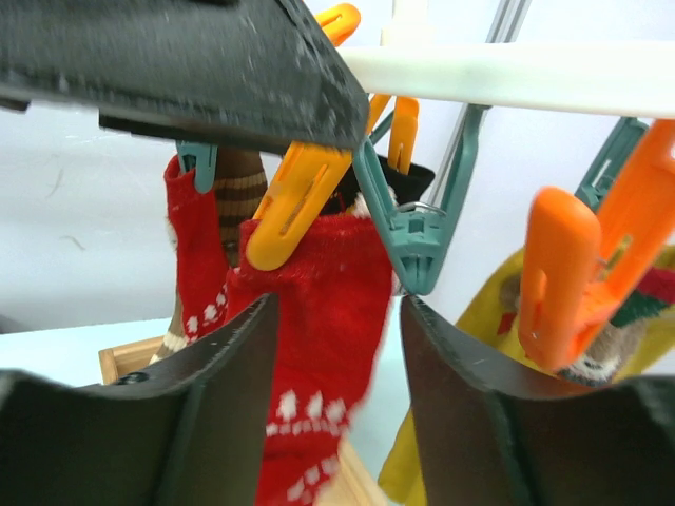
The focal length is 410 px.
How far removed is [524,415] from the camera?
0.160ft

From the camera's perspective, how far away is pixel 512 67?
0.311 feet

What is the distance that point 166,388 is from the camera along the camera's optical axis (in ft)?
0.222

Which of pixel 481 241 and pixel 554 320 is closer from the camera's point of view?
pixel 554 320

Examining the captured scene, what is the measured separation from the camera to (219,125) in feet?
0.306

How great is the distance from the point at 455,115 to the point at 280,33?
0.668 m

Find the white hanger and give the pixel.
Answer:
(506, 79)

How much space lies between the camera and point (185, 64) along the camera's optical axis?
87mm

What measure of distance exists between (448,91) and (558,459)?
0.293ft

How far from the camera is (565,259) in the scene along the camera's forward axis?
95mm

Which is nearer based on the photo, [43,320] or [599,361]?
[599,361]

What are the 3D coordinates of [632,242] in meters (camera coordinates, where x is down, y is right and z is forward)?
(-0.004, 0.075, 0.105)

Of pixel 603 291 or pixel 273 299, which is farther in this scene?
pixel 273 299

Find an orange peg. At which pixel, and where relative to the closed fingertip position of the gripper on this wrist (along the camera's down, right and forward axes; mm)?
[301, 200], offset (-39, -15, 11)

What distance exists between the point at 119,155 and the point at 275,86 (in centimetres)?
54.0

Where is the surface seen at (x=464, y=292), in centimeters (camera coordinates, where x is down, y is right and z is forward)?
(6.5, 22.0, 74.4)

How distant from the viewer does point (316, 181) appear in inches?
6.16

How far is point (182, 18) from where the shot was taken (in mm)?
86

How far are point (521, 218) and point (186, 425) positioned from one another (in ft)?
2.087
